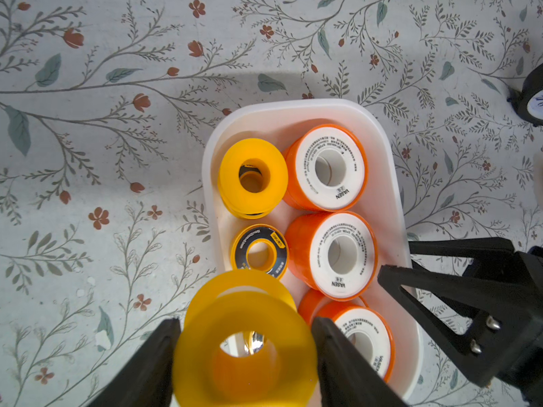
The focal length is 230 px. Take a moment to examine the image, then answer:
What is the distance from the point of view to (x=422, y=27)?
313 mm

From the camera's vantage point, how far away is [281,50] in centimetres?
24.8

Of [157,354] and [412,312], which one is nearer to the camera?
[157,354]

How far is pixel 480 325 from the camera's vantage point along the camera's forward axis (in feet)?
0.51

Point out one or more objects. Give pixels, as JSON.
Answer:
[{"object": "yellow spool", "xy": [244, 355]}, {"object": "box", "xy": [294, 104]}]

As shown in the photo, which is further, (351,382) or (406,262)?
(406,262)

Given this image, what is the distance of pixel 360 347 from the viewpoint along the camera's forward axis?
212 mm

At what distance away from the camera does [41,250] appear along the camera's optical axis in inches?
6.86

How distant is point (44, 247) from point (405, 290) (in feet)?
0.97

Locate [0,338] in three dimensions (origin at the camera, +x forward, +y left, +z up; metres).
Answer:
(0.163, 0.215, -0.101)

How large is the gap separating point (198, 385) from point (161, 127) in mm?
198

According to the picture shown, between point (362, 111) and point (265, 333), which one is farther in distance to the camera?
point (362, 111)

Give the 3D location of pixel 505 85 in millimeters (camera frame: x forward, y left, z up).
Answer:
(356, -332, 158)

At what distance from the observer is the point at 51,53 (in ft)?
0.59

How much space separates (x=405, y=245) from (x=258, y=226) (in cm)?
12.7

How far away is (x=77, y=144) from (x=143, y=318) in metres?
0.16

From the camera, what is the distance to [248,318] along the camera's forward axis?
87 millimetres

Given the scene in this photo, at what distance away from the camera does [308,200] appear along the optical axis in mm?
195
